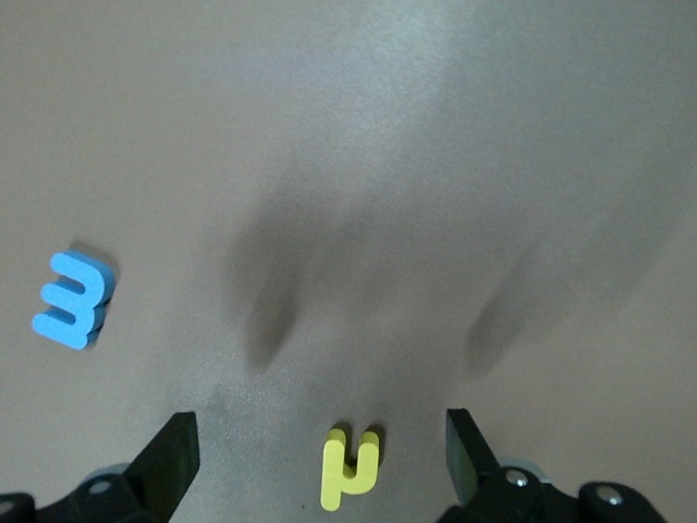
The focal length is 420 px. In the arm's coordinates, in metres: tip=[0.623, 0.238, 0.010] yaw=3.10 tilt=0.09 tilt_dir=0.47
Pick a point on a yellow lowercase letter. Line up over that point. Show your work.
Yellow lowercase letter: at (349, 470)
Going straight down, the gripper lands at: (327, 399)
Offset right in the image ≈ 0.008 m
Offset up in the image ≈ -0.031 m
Image right, in the arm's axes = (cos(yaw), sin(yaw)) = (cos(3.10), sin(3.10)) = (-0.999, 0.042)
Image up, in the arm's axes = (-sin(yaw), cos(yaw)) = (-0.042, -0.999)
Move = offset right × image right + offset up × image up = 0.008 × (-0.999, 0.042) + (-0.031) × (-0.042, -0.999) = (-0.007, 0.031) m
Goal = tip + move = (0.623, 0.238) + (-0.007, 0.031) = (0.616, 0.269) m
Distance to move = √((-0.007)² + 0.031²) = 0.032 m
Lined up before the move (within 0.02 m)? 0.032 ≥ 0.02, so no
